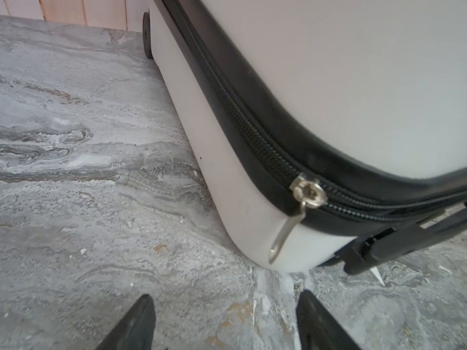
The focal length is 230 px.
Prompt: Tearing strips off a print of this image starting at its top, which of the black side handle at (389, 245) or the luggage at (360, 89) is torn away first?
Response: The luggage

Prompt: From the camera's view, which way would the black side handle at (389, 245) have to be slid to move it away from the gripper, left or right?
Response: Right

